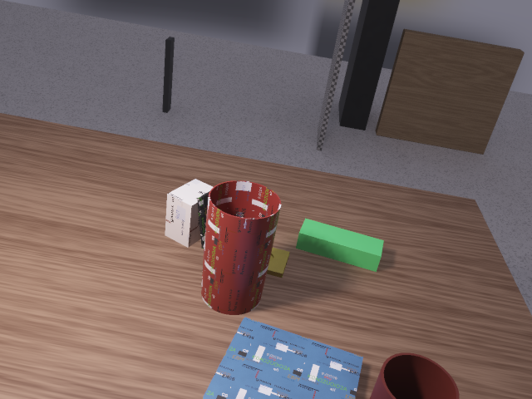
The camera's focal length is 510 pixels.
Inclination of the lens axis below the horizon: 31°
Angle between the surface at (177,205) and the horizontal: 90°
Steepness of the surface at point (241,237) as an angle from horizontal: 89°
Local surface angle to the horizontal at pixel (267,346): 0°
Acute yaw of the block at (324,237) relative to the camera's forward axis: 78°
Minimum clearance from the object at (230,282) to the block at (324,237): 0.117m
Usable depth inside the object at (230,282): 0.152m
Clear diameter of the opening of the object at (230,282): 0.088m
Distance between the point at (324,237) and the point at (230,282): 0.221m
